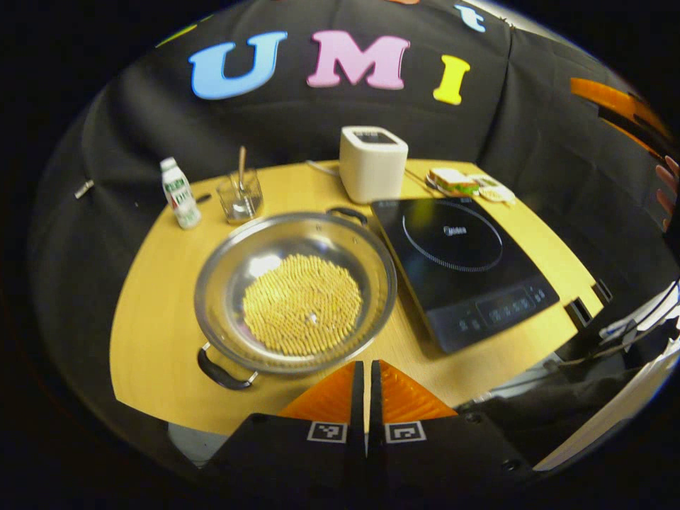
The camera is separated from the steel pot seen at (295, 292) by 33.2 centimetres.
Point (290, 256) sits 38.3 centimetres from the camera.
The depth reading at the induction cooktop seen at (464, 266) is 30.9 centimetres.
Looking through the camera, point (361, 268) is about 34.8 centimetres away.
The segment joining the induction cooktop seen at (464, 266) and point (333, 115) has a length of 72.5 centimetres.
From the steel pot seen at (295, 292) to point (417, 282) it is 17.8 centimetres.
